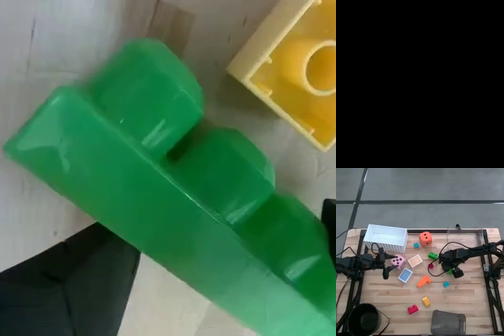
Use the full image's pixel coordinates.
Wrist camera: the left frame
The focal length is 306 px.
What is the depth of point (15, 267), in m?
0.063
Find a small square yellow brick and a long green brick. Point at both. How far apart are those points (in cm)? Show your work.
Small square yellow brick: pixel (321, 69), depth ≈ 7.3 cm
Long green brick: pixel (194, 224), depth ≈ 7.1 cm
Offset in the image plane ≈ 4.8 cm
Depth offset = 7.3 − 7.1 = 0.2 cm
Distance = √(offset in the image plane² + depth offset²) = √(4.8² + 0.2²) = 4.8 cm
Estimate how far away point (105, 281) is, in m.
0.075
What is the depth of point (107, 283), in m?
0.076
